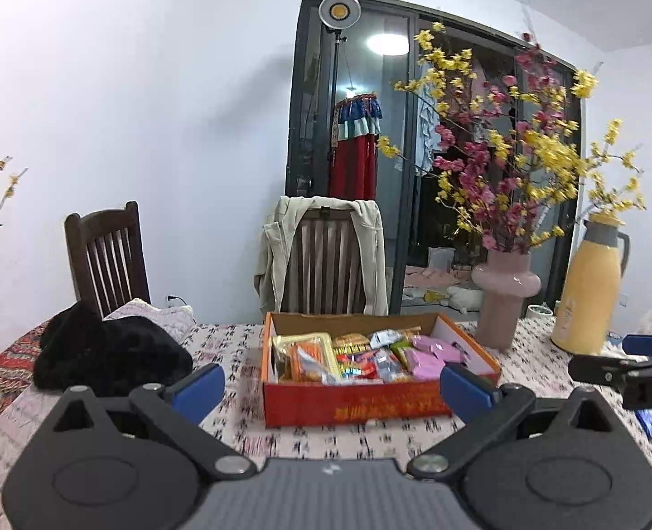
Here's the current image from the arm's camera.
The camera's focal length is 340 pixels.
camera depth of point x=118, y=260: 3 ft
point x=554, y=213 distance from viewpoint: 8 ft
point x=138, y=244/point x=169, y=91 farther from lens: point x=169, y=91
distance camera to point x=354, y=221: 5 ft
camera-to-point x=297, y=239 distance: 5 ft
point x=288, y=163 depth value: 6 ft
